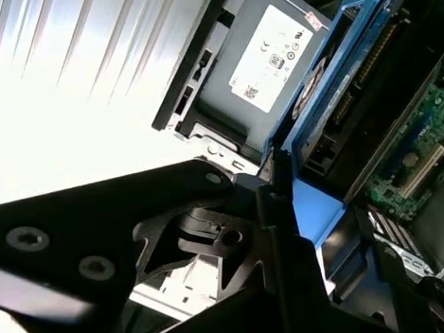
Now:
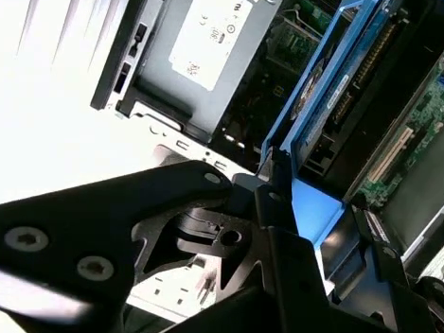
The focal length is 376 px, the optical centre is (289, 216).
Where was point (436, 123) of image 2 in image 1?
out of view
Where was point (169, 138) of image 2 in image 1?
[226, 158]
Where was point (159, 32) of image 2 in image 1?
[222, 58]
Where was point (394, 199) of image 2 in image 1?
[423, 213]
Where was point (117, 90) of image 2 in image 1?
[178, 112]
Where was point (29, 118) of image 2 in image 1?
[71, 129]
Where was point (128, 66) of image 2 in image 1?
[190, 89]
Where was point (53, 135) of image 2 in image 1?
[93, 146]
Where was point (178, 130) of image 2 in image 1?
[235, 150]
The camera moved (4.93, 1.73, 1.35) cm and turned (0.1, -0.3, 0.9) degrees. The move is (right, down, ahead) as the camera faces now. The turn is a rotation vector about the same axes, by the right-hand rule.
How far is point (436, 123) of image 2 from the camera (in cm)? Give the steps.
Same point in image 1: out of view, so can't triangulate
Estimated depth: about 48.8 cm
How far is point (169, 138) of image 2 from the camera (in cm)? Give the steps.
Same point in image 1: (226, 158)
Lens distortion: small
With the camera's turn undone = (226, 158) rotated by (-0.1, 0.3, -0.9) degrees = (227, 160)
Shift in x = 227 - 169 = 58 px
Pixels from centre = 227 - 289 = -62 px
Depth = (focal length * move right - pixels from centre * move ahead) / shift = (376 * 4.93 - (-62) * 1.35) / 58 = (1853.68 - (-83.7)) / 58 = 1937.38 / 58 = 33.4 cm
